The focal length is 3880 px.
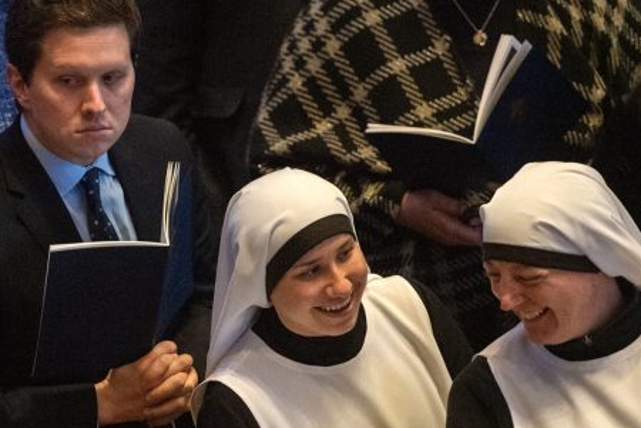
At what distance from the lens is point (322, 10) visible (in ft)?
31.8

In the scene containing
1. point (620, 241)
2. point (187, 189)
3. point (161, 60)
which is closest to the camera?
point (620, 241)

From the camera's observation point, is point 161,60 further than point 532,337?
Yes

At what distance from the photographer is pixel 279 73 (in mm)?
9758

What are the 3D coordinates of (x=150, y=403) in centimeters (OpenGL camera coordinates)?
(-35, -39, -800)

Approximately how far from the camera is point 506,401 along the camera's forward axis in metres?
7.37

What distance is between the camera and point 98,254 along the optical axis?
24.3 ft

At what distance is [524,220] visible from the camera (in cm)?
716

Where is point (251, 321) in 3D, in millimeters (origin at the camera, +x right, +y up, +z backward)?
(-141, -220, -7941)

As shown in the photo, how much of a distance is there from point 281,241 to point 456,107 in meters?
1.83

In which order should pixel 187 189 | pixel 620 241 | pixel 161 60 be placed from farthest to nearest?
1. pixel 161 60
2. pixel 187 189
3. pixel 620 241

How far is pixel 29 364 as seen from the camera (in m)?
8.09

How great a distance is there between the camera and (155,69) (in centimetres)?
1064

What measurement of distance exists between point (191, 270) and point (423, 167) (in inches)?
24.2

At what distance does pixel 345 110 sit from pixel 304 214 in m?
1.91

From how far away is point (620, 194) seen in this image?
31.1ft

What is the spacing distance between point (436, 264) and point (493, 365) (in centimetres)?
206

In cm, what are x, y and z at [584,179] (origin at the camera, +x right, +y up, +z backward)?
(50, 7, -734)

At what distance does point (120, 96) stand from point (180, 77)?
99.6 inches

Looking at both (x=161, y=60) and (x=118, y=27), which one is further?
(x=161, y=60)

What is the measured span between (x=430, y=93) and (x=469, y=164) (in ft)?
2.15

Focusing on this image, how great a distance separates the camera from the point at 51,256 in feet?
24.0

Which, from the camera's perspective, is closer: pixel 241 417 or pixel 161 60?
pixel 241 417
